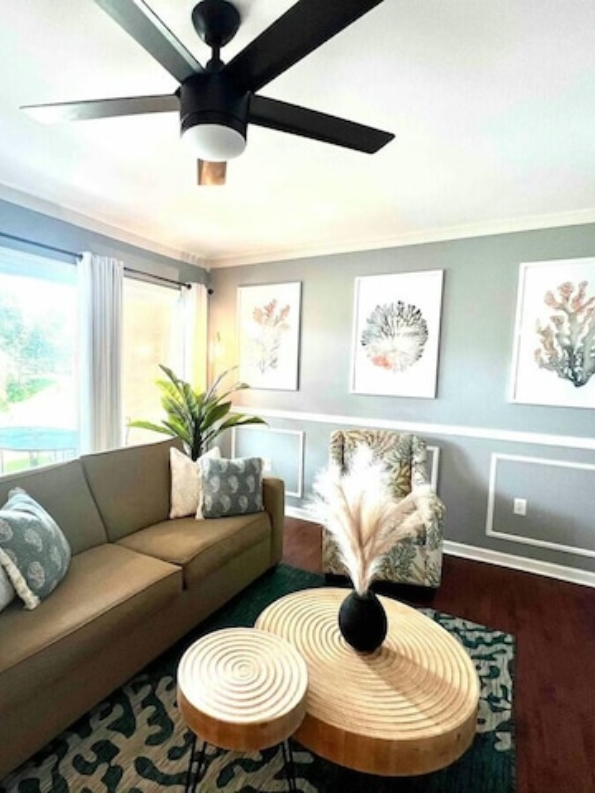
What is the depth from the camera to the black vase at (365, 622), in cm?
146.4
